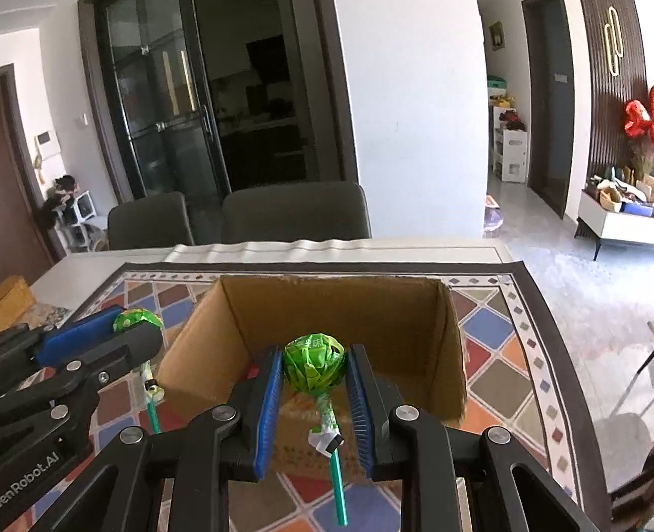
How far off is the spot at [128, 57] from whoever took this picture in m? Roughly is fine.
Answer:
1.25 metres
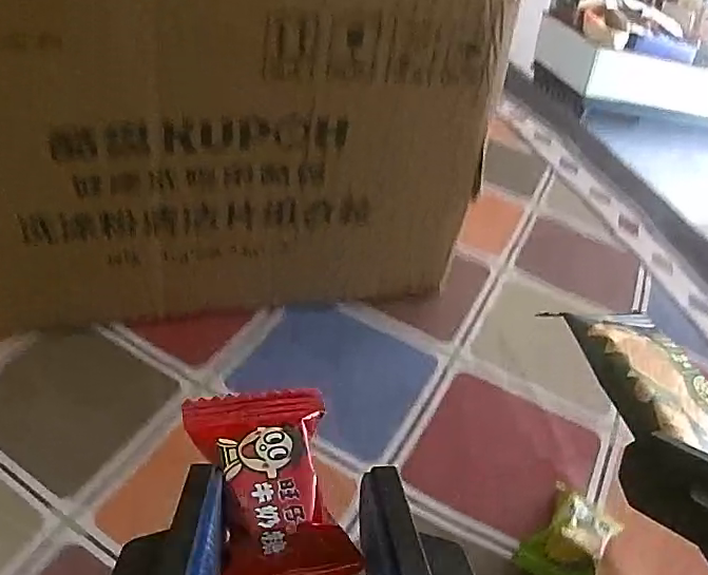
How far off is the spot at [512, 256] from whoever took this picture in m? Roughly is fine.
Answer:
0.34 metres
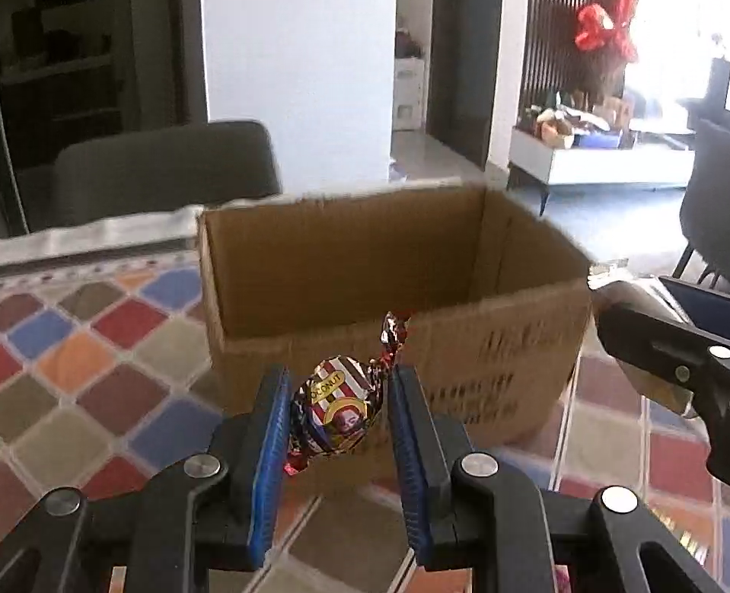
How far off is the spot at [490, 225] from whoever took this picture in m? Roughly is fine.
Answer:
0.37 metres
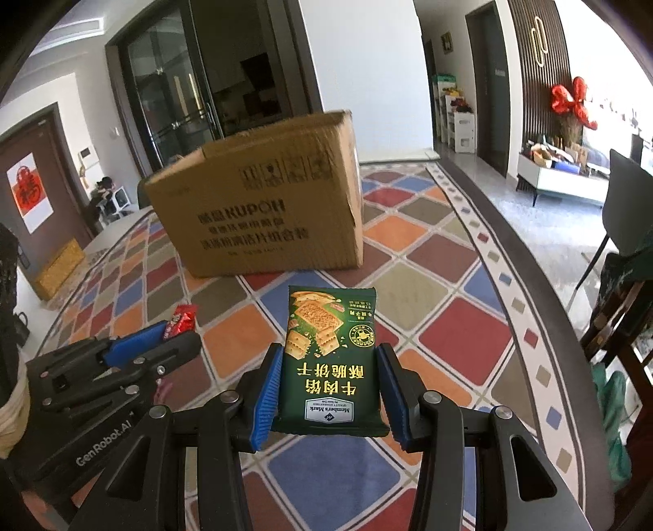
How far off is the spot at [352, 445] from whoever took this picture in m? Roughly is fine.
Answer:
0.14 metres
